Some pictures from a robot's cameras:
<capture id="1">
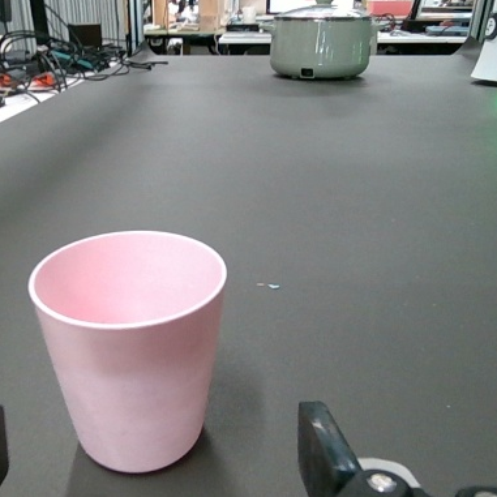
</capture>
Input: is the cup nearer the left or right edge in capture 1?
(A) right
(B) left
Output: (B) left
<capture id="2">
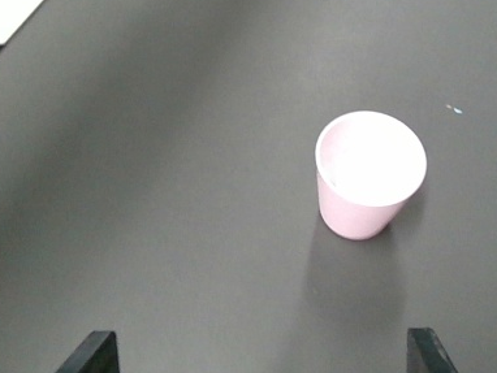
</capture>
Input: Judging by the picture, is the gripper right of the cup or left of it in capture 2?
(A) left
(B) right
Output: (A) left
